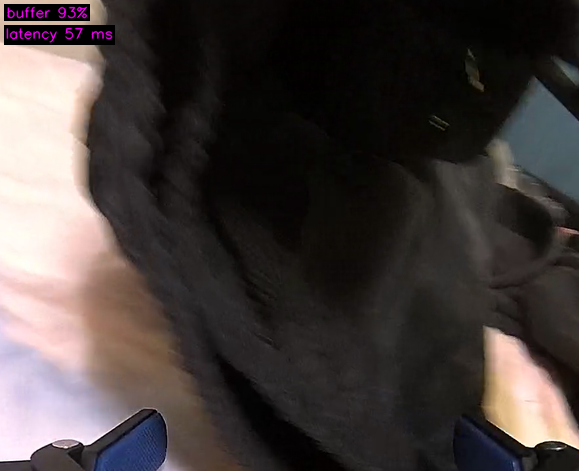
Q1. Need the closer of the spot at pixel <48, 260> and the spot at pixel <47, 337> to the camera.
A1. spot at pixel <47, 337>

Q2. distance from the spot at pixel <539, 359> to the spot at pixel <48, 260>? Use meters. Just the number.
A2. 0.374

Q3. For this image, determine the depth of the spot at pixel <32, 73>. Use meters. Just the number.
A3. 0.443

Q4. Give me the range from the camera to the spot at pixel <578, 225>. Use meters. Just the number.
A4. 1.642

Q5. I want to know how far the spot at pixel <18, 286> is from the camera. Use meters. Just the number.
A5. 0.215

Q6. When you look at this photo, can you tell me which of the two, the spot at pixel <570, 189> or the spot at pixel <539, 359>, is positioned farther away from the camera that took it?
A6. spot at pixel <570, 189>

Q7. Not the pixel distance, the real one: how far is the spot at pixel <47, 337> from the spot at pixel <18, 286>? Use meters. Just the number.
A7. 0.036

